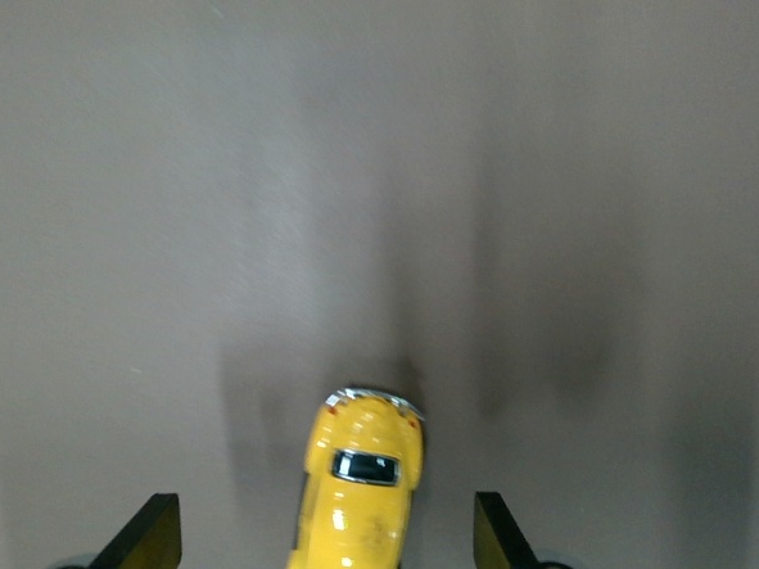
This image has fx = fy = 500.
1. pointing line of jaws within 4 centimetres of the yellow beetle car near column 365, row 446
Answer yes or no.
yes
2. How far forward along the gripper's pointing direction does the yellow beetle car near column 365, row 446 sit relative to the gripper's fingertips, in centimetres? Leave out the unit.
1.8
